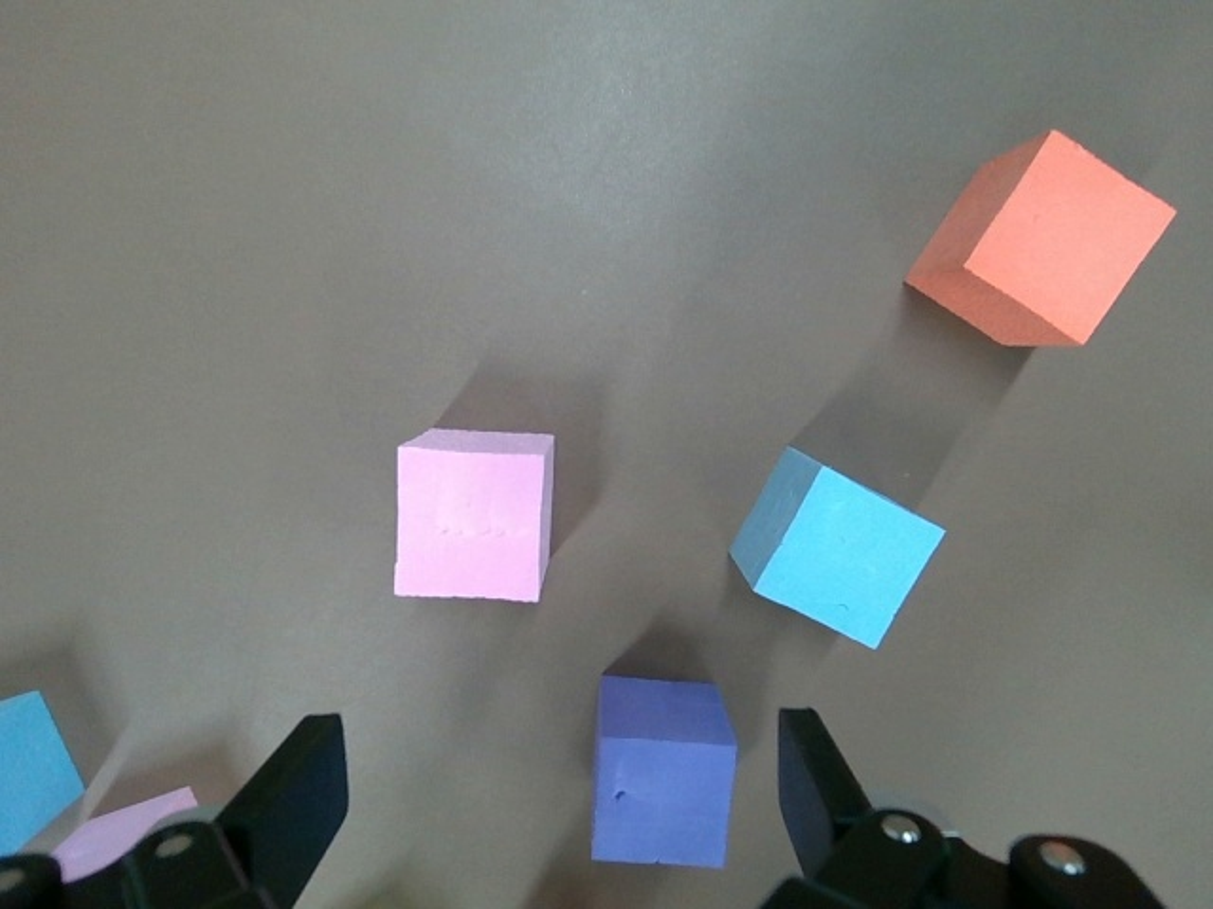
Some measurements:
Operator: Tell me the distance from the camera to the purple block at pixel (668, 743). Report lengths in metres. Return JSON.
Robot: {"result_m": 0.316}
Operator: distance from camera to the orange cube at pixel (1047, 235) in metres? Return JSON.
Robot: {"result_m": 0.283}
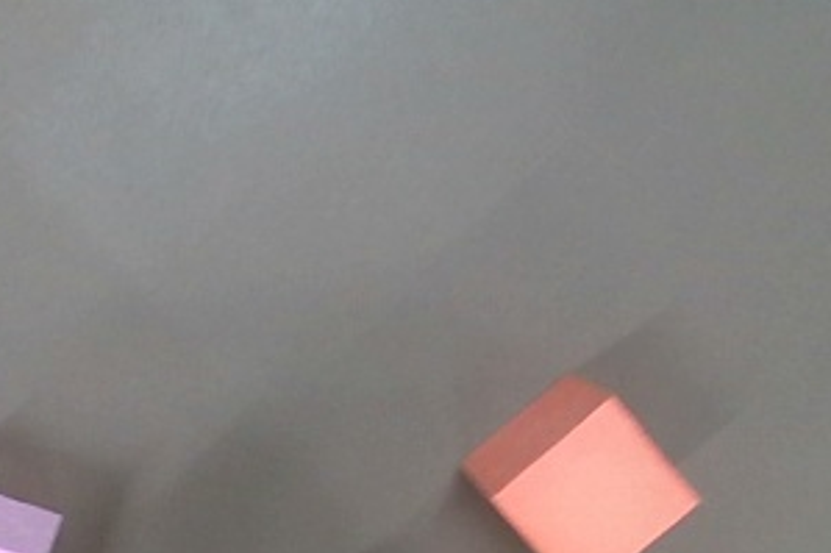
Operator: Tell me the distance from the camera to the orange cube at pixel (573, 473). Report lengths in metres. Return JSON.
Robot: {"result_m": 0.428}
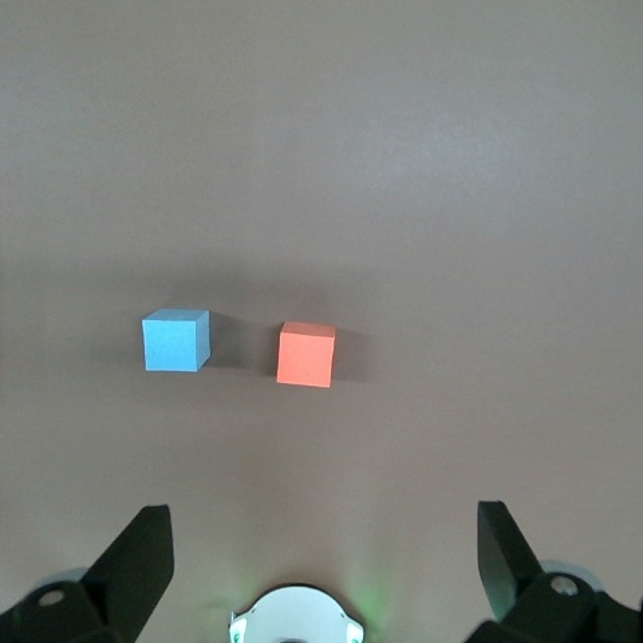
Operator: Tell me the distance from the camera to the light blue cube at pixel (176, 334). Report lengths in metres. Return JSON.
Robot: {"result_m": 0.575}
